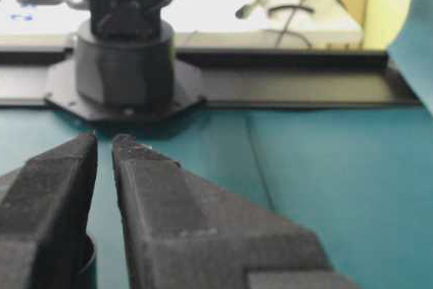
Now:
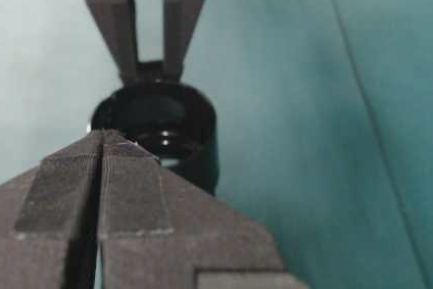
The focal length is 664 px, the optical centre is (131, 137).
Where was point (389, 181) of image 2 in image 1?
out of view
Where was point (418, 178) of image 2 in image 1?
out of view
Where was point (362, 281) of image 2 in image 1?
out of view
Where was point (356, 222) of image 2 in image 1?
out of view
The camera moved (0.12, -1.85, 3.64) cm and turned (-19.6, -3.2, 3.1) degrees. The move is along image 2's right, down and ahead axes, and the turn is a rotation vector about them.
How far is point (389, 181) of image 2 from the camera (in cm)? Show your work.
In image 1: out of view, so can't triangulate
Depth ≈ 43.1 cm
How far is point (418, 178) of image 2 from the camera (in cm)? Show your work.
In image 1: out of view, so can't triangulate
Depth ≈ 43.2 cm
